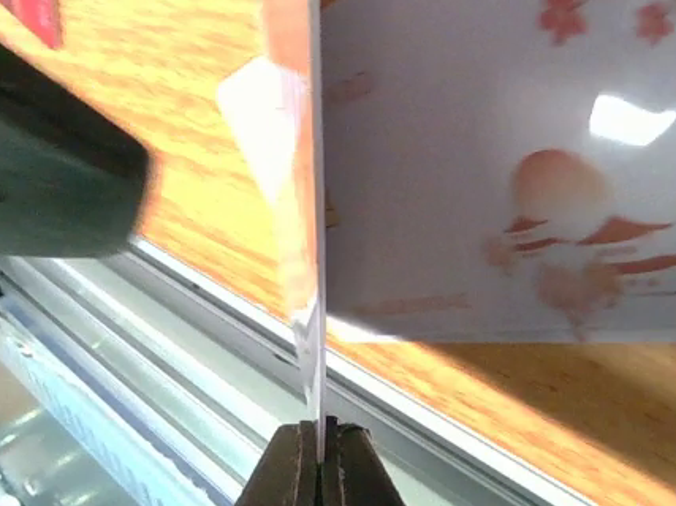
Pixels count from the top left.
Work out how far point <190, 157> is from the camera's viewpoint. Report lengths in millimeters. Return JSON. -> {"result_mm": 135}
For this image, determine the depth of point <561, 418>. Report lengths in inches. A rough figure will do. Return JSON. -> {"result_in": 4}
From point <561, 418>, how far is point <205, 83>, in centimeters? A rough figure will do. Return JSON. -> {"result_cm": 9}
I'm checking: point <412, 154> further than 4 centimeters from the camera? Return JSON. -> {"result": true}
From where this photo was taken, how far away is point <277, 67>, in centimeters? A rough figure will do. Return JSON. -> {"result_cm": 10}
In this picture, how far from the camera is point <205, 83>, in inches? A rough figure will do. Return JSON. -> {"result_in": 5}
